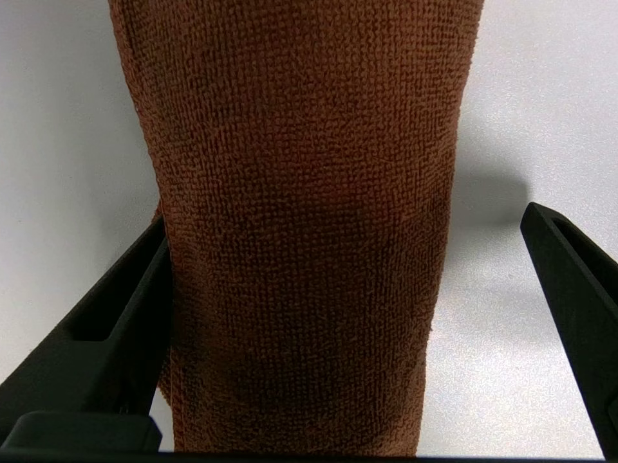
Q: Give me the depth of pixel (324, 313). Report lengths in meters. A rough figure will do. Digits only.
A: 0.09
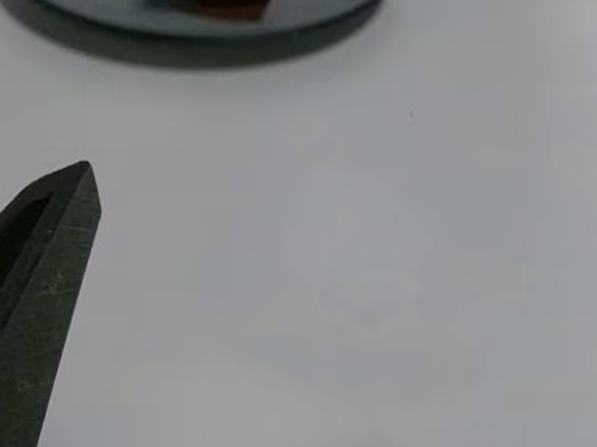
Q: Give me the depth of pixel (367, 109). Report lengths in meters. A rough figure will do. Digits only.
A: 0.39
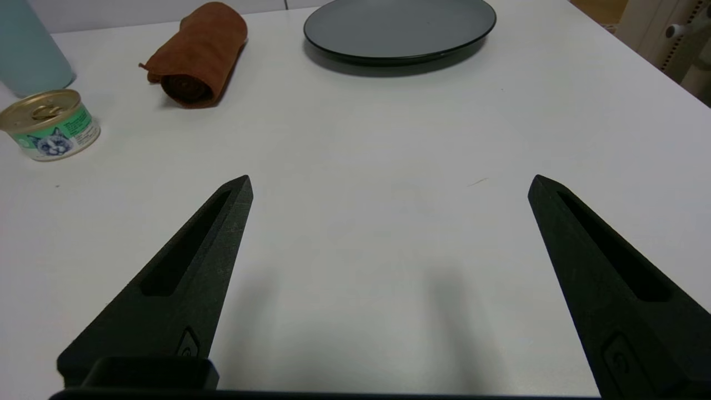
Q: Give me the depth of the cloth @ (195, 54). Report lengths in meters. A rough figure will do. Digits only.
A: 0.35
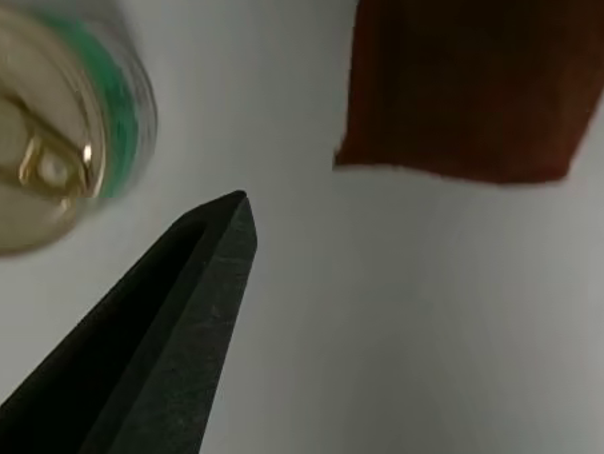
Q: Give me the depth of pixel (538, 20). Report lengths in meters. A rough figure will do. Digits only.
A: 0.20
